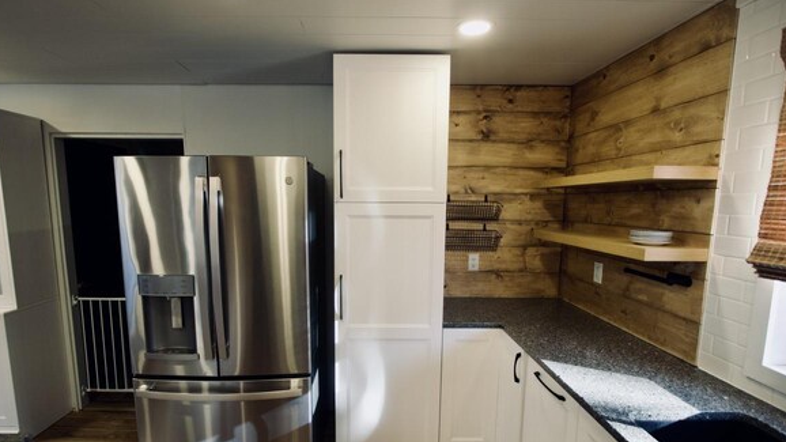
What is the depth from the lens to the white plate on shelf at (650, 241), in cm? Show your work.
Edges: (630, 240), (672, 240)
Actual size across the line of sight ≈ 17.7 cm
Apparent size = 672 − 630 = 42 px
Focal length ≈ 380 px
Distance from the camera = focal length × actual size ÷ apparent size = 380 × 17.7 ÷ 42 = 160.1 cm
